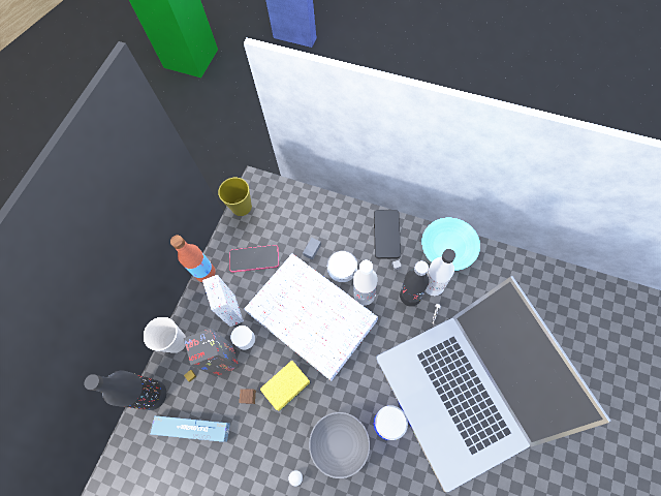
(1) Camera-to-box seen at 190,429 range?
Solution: 113.6 cm
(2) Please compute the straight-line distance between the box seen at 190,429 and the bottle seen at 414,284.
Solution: 65.5 cm
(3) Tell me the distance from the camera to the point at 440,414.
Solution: 114.1 cm
